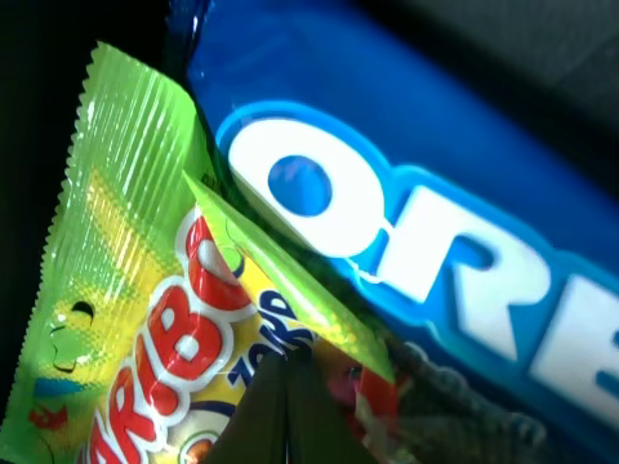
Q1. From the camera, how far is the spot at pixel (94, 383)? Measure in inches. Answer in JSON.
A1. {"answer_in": 4}

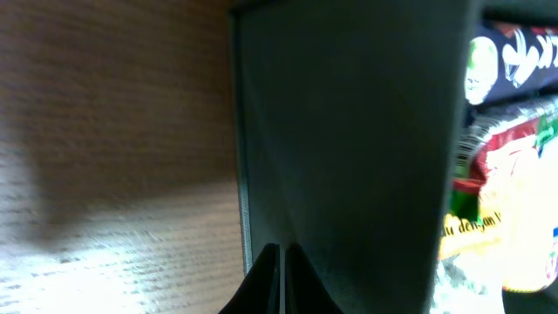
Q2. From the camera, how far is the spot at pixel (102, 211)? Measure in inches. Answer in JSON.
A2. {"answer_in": 4}

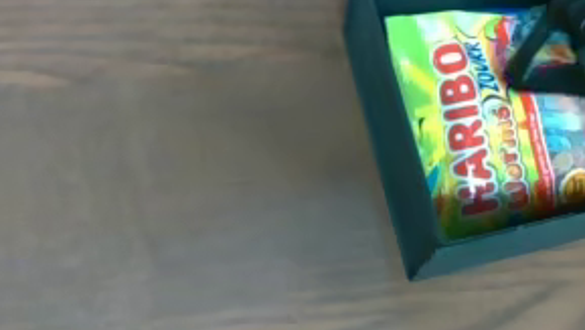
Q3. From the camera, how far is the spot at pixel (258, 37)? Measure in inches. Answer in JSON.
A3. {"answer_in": 18}

